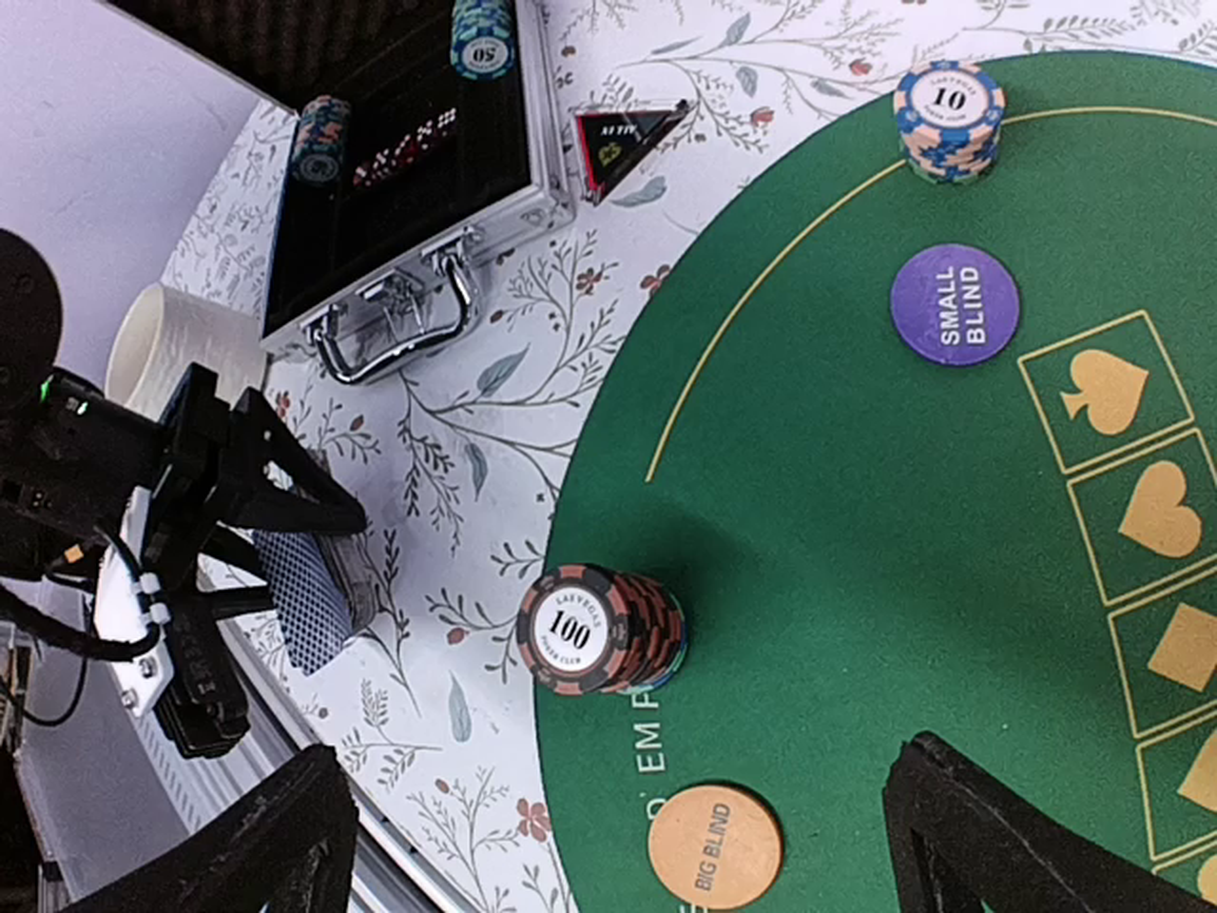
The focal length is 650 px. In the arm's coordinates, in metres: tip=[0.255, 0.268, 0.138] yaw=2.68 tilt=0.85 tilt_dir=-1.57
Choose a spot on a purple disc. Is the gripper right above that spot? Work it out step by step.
Purple disc: pixel (957, 309)
Going straight down, the gripper lands at: (790, 702)
Offset right in the image: about 0.074 m
Offset up in the image: about 0.125 m
Image right, in the arm's axes = (cos(yaw), sin(yaw)) = (cos(2.68), sin(2.68)) = (-0.895, 0.445)
Image up, in the arm's axes = (-sin(yaw), cos(yaw)) = (-0.445, -0.895)
Move = offset right * image right + offset up * image up = 0.074 * (-0.895, 0.445) + 0.125 * (-0.445, -0.895) = (-0.122, -0.079) m
New position = tip + move = (0.255, 0.268) + (-0.122, -0.079) = (0.133, 0.189) m
Distance to move = sqrt((-0.122)^2 + (-0.079)^2) = 0.145 m
Lined up (within 0.02 m)? 0.145 >= 0.02, so no
